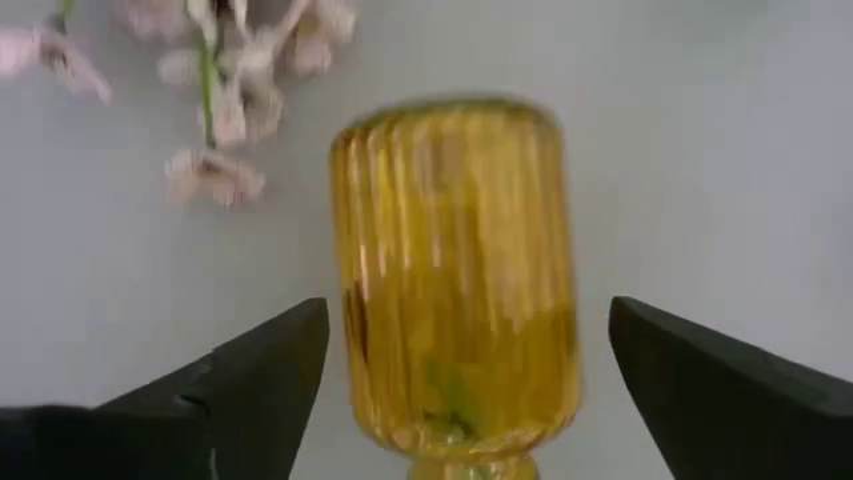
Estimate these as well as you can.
tool-frame planar gripper move to the yellow vase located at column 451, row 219 ... left 6 millimeters / up 29 millimeters
